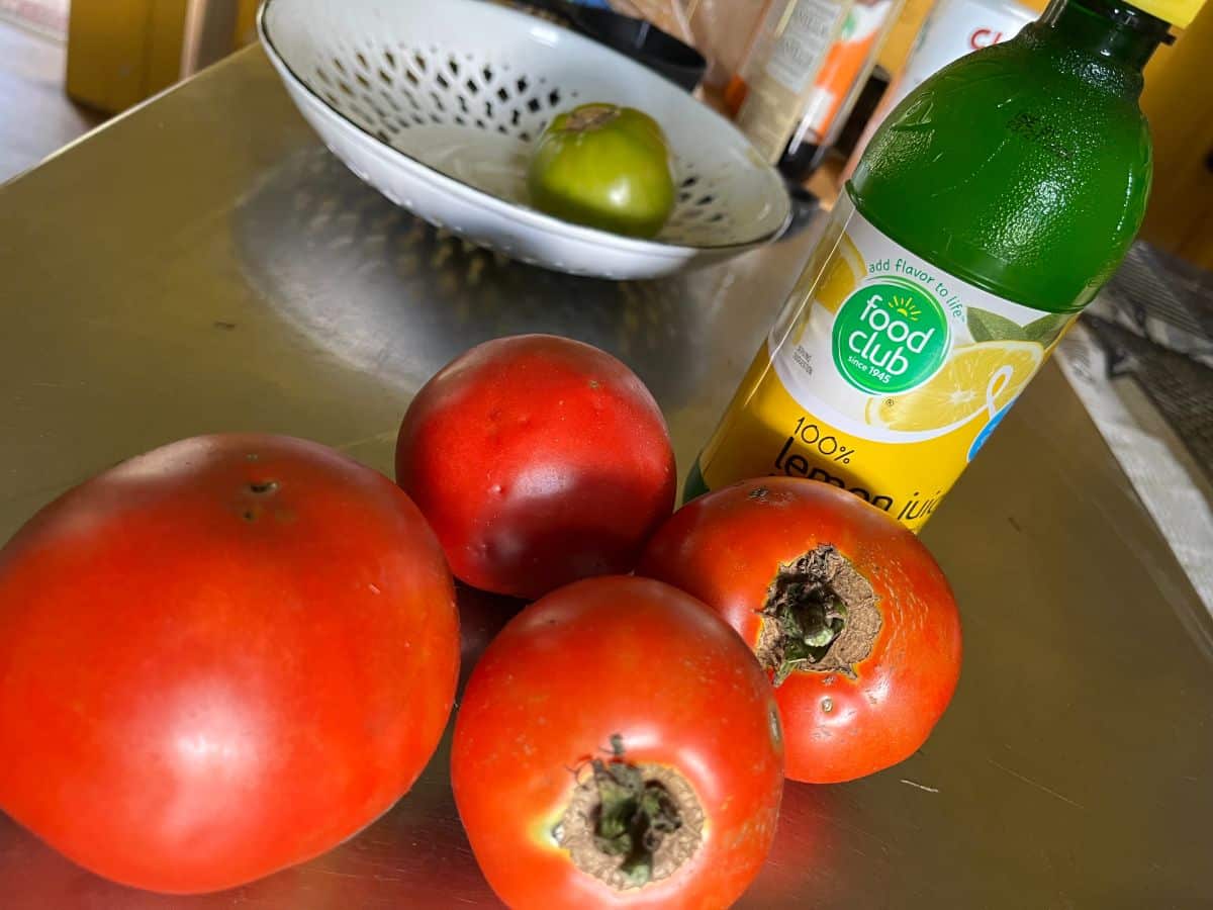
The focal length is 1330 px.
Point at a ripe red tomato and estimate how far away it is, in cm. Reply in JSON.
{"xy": [823, 617], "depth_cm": 30.2}
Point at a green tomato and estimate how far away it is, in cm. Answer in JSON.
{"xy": [604, 170], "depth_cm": 46.3}
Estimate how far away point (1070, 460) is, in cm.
52.8
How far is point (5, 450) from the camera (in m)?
0.34
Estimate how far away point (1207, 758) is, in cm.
41.2
